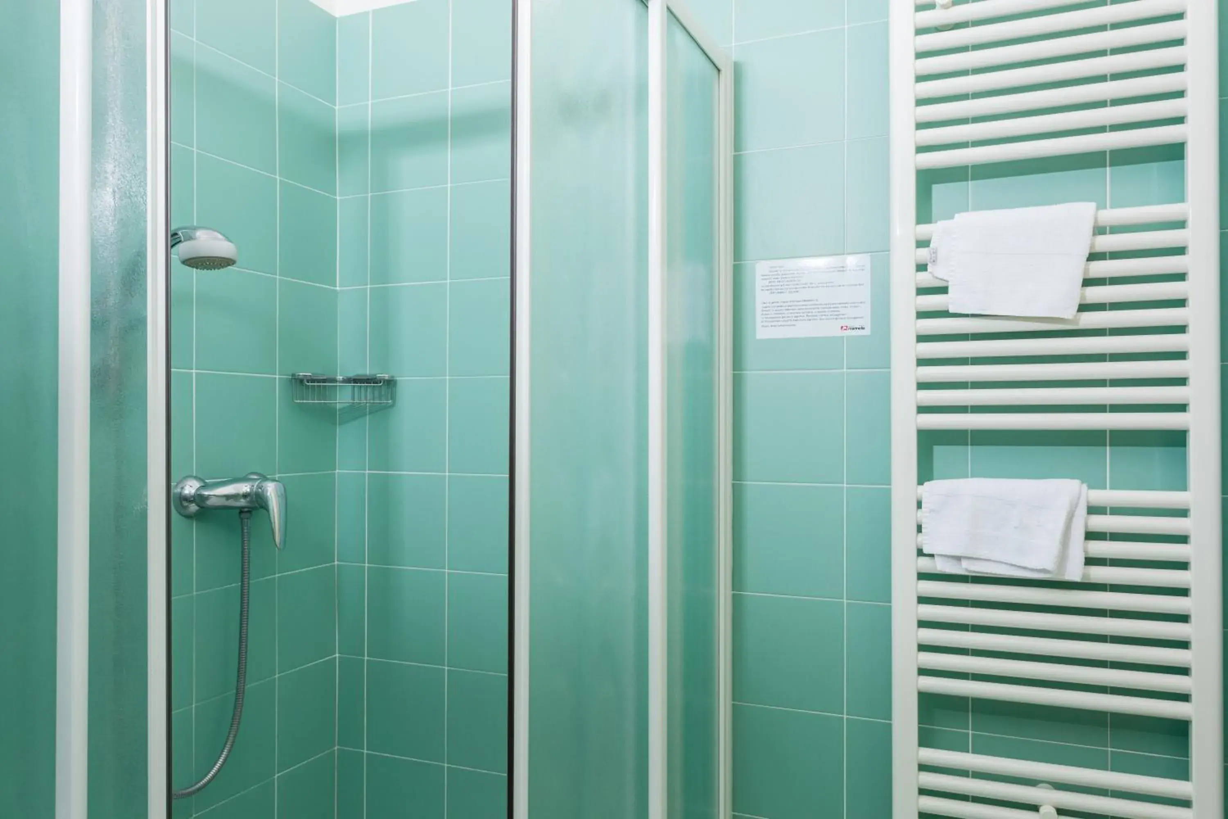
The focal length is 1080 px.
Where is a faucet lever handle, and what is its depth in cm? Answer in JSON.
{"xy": [273, 507], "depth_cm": 193.8}
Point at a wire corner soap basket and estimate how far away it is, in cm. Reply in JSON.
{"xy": [344, 391], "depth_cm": 226.3}
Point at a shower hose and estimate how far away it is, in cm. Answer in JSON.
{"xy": [242, 662], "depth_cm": 198.0}
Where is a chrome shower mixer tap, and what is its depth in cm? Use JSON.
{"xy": [235, 498], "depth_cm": 193.1}
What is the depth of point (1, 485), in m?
1.04
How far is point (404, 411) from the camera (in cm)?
223.7
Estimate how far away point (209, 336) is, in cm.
196.2
